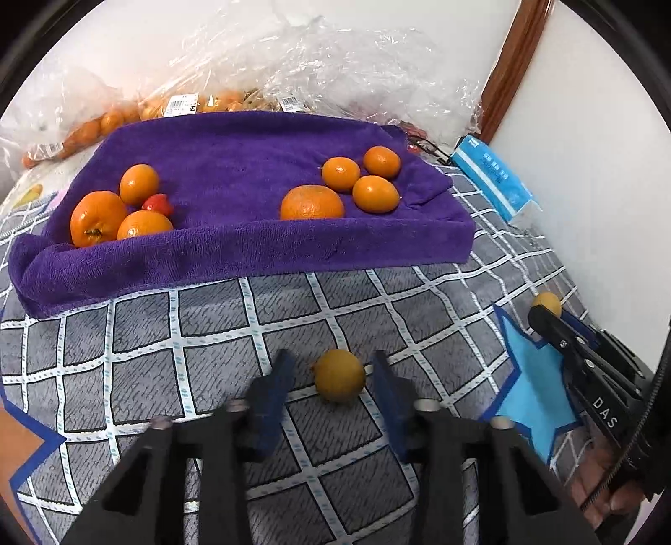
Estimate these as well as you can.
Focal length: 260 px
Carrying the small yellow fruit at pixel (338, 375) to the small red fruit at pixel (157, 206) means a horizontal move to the left in the frame.
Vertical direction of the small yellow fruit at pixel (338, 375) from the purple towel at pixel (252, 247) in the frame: down
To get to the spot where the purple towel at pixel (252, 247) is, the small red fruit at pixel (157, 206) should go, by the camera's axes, 7 cm right, 3 cm down and 0 cm back.
